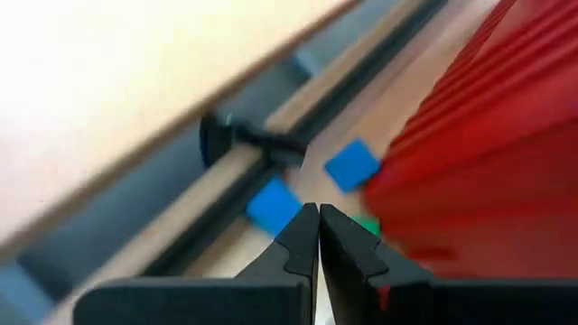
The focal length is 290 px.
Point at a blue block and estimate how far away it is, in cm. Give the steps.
Location: (354, 165)
Edge pixels: (334, 180), (370, 152)
Size in pixels = √((370 - 334)² + (180 - 152)²) = 46 px
Actual size ≈ 3.9 cm
Distance = focal length × actual size / size in pixels = 290 × 3.9 / 46 = 24.6 cm
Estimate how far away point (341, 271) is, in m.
0.074
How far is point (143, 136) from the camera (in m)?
0.189
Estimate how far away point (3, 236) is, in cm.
15.7
